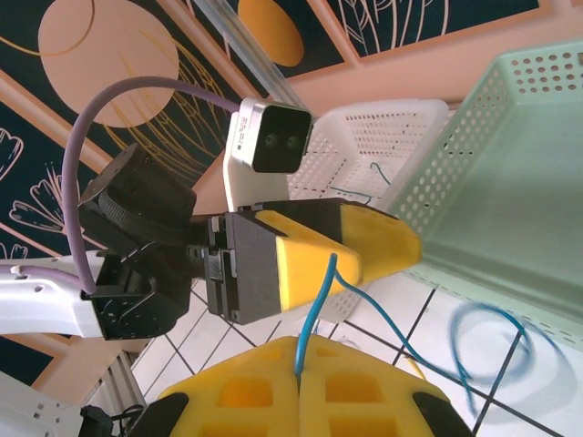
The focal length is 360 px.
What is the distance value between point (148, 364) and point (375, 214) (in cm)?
64.9

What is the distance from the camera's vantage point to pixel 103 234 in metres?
0.255

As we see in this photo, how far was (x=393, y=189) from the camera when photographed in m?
0.434

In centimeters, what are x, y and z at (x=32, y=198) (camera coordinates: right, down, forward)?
(-48.8, -4.6, 67.2)

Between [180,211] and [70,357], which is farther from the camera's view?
[70,357]

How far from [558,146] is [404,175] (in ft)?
0.629

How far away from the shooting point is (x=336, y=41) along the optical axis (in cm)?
68.9

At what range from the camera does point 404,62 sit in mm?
632

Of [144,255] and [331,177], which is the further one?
[331,177]

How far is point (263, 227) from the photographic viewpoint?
168 mm

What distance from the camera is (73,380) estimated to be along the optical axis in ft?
2.492

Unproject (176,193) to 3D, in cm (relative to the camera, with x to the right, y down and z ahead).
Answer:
(-8.3, -2.1, 26.0)

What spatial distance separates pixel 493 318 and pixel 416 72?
0.450 m

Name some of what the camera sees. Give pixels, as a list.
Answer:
- blue cable (314, 310)

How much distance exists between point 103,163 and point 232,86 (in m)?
0.344

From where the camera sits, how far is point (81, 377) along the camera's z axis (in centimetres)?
76.8

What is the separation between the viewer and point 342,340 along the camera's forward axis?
46.3 centimetres

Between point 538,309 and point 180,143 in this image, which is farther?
point 180,143
